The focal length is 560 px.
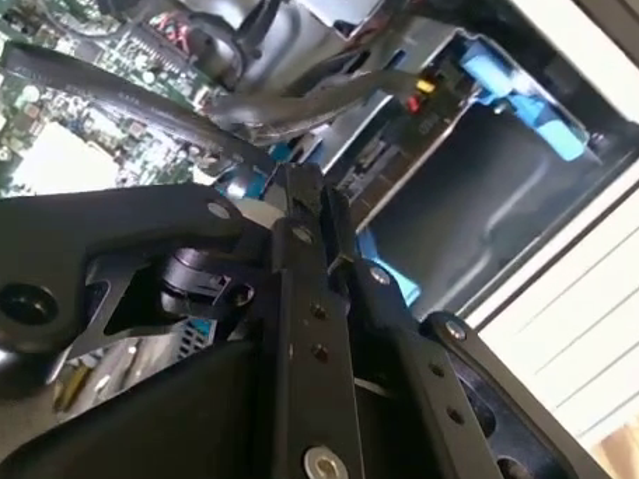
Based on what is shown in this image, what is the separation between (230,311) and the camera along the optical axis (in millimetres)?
107

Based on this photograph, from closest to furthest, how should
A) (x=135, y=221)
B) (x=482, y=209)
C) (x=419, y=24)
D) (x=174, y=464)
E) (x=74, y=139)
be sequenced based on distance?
(x=174, y=464) → (x=135, y=221) → (x=419, y=24) → (x=482, y=209) → (x=74, y=139)

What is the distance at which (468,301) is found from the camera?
20.2 cm

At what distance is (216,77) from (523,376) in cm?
30.8

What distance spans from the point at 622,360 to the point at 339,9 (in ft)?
1.152

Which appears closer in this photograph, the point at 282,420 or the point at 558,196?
the point at 282,420

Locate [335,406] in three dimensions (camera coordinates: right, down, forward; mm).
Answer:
(2, 22, 74)

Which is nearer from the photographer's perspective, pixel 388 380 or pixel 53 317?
pixel 53 317

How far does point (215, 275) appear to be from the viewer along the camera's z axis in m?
0.104

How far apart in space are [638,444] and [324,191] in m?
0.654

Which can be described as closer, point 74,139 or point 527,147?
point 527,147

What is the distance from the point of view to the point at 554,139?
175 millimetres

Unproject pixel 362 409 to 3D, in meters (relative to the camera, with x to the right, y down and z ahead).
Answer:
(0.006, 0.026, 0.086)

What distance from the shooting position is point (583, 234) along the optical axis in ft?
0.597

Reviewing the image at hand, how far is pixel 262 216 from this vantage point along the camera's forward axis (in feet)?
0.407

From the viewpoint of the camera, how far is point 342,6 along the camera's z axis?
0.211 meters

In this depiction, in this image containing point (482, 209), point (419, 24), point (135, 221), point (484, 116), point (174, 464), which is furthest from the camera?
point (484, 116)

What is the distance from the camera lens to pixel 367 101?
7.64 inches

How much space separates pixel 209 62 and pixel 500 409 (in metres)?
0.246

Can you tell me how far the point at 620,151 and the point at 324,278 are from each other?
12.2 cm

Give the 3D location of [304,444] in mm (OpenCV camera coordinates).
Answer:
(-2, 24, 66)

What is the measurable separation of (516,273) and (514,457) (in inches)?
3.85

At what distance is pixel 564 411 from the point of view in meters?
0.443
